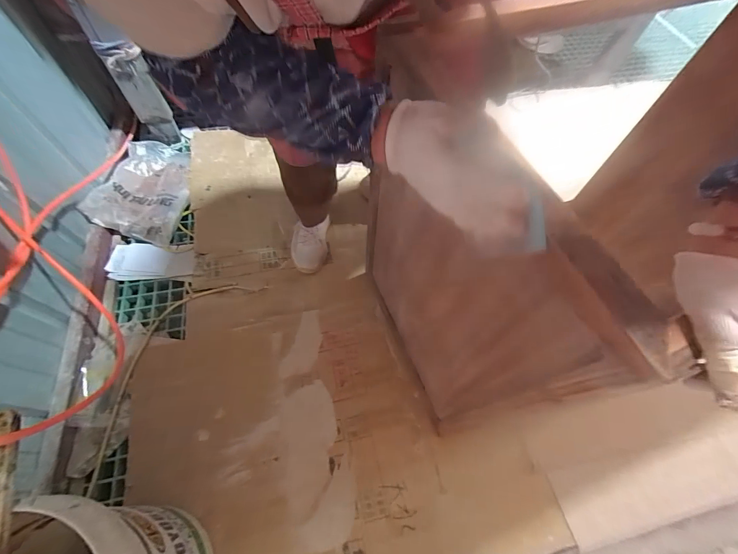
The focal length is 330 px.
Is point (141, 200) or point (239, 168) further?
point (239, 168)

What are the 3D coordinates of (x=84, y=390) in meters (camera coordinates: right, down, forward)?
(-0.633, 0.252, 0.732)

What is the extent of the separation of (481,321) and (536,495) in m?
0.538

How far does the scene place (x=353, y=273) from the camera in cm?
102.5

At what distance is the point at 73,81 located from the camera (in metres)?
1.006

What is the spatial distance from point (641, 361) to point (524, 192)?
0.141 m

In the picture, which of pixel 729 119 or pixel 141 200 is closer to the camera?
pixel 729 119

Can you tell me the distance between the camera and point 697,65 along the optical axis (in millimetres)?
712

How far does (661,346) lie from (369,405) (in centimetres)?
65.8

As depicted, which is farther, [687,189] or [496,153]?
[687,189]

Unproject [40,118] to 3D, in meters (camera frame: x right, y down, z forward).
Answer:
(-0.856, -0.412, 0.857)

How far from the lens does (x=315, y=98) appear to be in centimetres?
31.5

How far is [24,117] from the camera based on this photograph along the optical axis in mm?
807

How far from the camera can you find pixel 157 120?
3.698 feet

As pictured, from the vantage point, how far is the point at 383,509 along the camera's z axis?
2.233ft

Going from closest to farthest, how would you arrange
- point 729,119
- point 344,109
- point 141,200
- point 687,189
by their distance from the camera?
point 344,109
point 729,119
point 687,189
point 141,200

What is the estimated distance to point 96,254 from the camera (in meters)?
0.946

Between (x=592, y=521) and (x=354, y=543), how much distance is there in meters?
0.489

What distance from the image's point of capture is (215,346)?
84.3cm

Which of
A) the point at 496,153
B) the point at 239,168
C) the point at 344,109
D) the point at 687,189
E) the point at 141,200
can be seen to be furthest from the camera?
the point at 239,168

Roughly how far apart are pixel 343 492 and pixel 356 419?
0.143 metres

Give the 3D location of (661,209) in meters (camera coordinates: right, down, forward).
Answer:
(0.722, -0.167, 0.812)

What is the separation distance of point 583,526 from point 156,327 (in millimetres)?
1085
